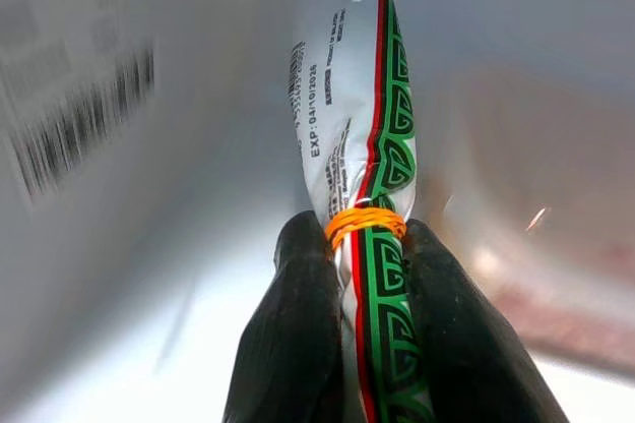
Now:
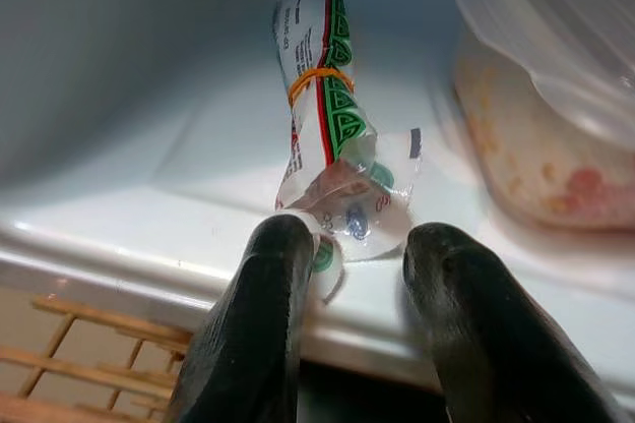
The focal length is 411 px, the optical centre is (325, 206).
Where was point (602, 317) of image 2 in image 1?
out of view
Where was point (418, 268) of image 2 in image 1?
on the gripper
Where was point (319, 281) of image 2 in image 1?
out of view
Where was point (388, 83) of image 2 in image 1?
hidden
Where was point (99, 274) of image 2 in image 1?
out of view
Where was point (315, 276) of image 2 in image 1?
out of view
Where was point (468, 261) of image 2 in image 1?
on the gripper
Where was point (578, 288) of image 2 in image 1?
out of view
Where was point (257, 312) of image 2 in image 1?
on the gripper
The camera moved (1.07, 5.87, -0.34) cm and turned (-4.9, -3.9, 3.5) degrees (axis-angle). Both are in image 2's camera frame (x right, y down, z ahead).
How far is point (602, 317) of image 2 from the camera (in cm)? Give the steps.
Same point in image 1: out of view, so can't triangulate
Estimated depth ≈ 12.0 cm
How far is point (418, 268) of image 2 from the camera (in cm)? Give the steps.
Same point in image 1: it moves with the camera, so can't triangulate
Estimated depth ≈ 10.3 cm
